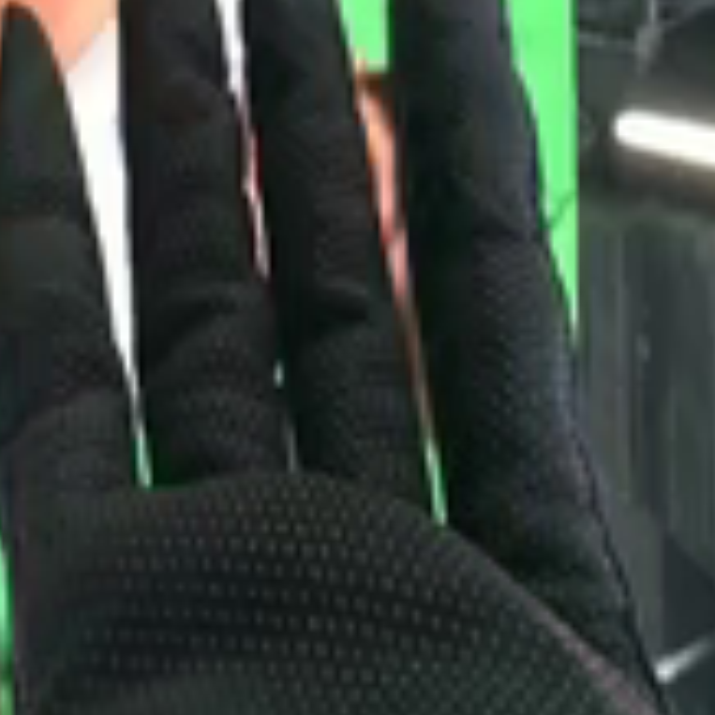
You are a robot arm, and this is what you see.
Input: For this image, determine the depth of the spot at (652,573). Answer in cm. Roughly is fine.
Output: 234 cm
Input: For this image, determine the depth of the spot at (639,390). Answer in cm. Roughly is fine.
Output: 226 cm
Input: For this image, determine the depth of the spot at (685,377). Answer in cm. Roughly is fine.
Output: 211 cm
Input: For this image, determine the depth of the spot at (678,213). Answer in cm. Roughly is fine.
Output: 207 cm
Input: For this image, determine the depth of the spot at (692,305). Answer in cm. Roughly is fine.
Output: 207 cm
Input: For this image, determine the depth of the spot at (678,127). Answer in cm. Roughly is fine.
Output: 195 cm
